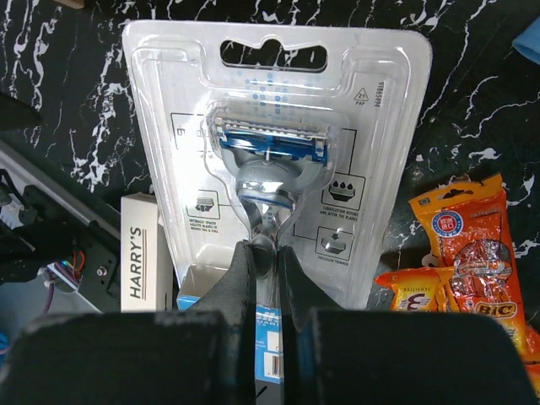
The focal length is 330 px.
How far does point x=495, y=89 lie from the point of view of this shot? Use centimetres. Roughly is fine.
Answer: 28 cm
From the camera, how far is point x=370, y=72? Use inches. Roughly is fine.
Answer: 4 in
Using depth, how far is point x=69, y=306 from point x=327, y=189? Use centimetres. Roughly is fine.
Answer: 56 cm
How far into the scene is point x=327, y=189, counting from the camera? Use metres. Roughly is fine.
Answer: 0.14 m
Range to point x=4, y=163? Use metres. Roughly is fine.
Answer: 0.52 m
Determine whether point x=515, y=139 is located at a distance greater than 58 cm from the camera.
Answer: no
